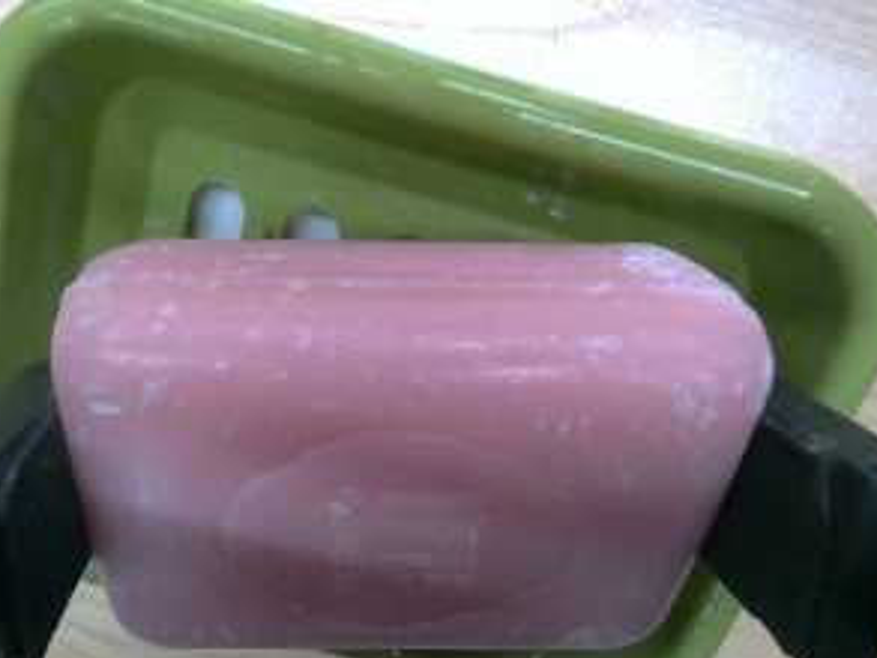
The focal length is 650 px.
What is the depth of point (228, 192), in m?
0.11
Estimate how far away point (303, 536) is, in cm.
7.3
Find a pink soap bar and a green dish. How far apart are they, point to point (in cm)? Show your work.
Pink soap bar: at (405, 432), depth ≈ 6.5 cm
Green dish: at (148, 97), depth ≈ 10.1 cm
Offset across the image ≈ 6.1 cm
Depth offset = 10.1 − 6.5 = 3.6 cm
Distance = √(offset across the image² + depth offset²) = √(6.1² + 3.6²) = 7.1 cm
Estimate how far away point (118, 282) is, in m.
0.06
